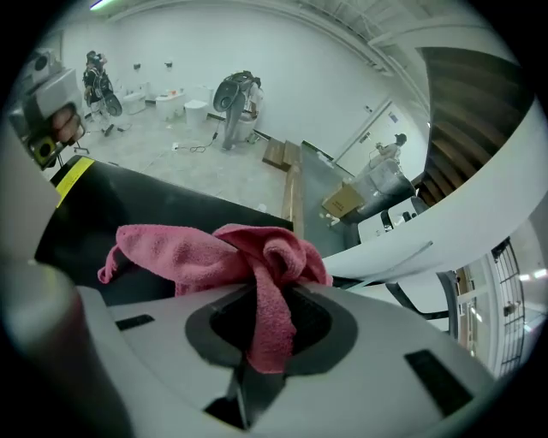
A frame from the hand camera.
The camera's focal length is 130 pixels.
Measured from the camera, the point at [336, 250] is 155 cm away.
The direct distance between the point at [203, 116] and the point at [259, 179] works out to 192 cm.
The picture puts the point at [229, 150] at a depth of 211 cm.
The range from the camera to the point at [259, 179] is 202 cm.
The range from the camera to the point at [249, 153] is 229 cm.
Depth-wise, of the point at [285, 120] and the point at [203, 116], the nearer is the point at [203, 116].
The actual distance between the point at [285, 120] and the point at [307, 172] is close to 140 cm.
